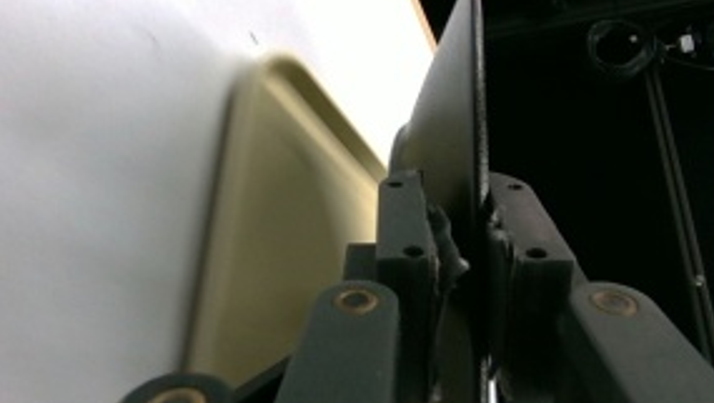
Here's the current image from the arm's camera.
In the depth comparison of the plate seen at 452,131 and point 680,153, the closer one is the plate seen at 452,131.
In the depth comparison of point 419,266 and point 482,183, the closer one is point 419,266.
In the depth comparison of point 134,106 and point 402,224, the closer one is point 402,224.
In the depth comparison of point 595,31 and point 211,231, the closer one is point 211,231.
